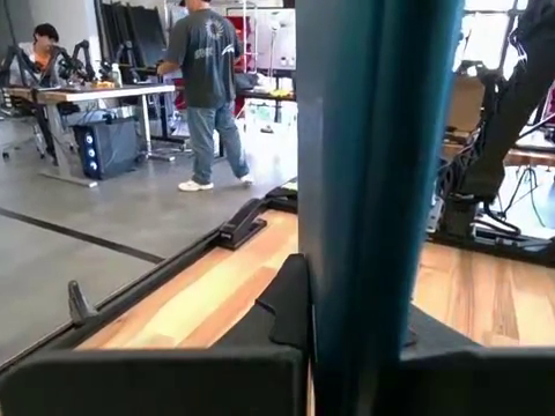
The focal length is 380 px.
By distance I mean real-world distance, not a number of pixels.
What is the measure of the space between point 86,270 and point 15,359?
7.068 feet

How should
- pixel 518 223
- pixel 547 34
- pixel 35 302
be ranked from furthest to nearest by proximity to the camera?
1. pixel 35 302
2. pixel 518 223
3. pixel 547 34

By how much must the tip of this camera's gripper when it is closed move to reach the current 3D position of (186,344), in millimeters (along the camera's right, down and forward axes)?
(-120, 140, 329)

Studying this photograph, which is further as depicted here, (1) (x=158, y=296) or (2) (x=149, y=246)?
(2) (x=149, y=246)

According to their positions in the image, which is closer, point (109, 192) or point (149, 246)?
point (149, 246)

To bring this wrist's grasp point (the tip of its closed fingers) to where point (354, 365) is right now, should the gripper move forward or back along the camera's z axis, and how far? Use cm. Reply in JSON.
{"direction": "back", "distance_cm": 5.1}

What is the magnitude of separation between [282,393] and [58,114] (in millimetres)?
4503

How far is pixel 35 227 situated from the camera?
9.586 feet

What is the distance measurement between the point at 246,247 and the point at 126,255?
208.5 cm

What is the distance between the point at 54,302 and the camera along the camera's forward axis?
2024mm

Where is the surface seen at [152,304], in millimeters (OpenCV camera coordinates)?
(-169, 130, 509)

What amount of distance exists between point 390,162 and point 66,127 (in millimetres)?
4599

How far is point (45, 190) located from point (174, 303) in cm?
381.7

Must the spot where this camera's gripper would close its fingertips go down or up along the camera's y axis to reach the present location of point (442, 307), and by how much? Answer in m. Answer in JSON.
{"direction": "down", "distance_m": 0.117}

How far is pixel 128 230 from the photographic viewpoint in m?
2.866

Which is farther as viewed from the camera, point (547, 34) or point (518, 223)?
point (518, 223)

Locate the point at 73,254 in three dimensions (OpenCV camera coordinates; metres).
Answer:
(-1.354, 0.311, 2.519)

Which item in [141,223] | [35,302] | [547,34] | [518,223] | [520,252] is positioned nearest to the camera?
[547,34]

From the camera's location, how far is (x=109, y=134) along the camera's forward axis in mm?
4032

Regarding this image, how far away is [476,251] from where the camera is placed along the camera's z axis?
65.5 cm

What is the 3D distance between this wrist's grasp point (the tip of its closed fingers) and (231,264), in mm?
516

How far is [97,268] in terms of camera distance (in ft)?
7.756

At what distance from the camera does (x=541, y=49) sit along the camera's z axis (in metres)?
0.434

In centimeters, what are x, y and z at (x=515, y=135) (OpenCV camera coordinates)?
(35.1, -10.7, 53.9)

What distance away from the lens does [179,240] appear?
2.704 m

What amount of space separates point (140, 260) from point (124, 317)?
2102mm

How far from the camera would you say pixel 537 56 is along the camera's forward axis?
44.3 centimetres
